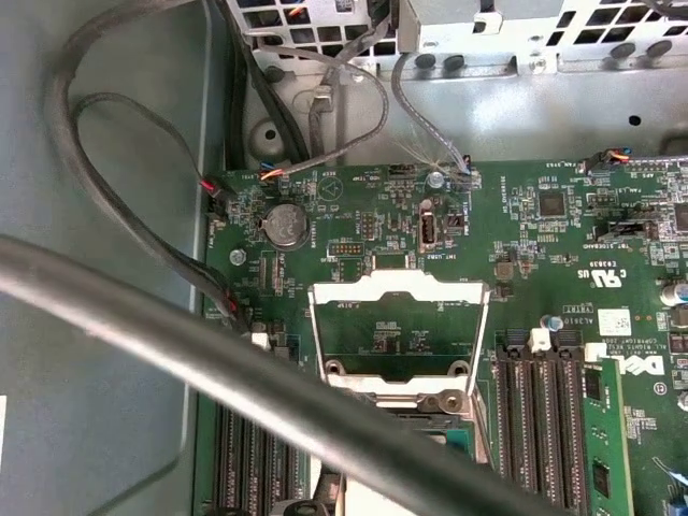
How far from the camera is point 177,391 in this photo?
0.184m

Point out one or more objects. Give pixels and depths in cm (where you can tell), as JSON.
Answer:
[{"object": "cpu cover", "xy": [398, 287], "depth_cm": 14.2}, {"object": "thick dark cable", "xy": [216, 355]}]

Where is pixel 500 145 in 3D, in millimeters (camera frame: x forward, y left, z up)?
(216, -80, 60)

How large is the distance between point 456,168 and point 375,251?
54 millimetres

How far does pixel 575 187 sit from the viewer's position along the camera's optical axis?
19.4 centimetres

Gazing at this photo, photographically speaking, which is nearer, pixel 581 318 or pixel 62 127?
pixel 62 127

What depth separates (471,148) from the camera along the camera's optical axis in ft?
0.713

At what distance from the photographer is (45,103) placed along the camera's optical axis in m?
0.112

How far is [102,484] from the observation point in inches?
5.26

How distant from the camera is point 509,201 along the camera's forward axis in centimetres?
19.6

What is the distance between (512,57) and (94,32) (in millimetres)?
195

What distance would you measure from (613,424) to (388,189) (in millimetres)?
131

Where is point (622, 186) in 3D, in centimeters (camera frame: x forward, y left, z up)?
(19.2, -12.7, 3.5)

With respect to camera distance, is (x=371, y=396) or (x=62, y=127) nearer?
(x=62, y=127)

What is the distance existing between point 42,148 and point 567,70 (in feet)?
0.769

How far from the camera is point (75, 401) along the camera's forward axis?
0.401 ft

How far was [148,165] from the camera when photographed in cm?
16.1

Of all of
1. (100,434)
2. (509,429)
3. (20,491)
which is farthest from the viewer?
(509,429)
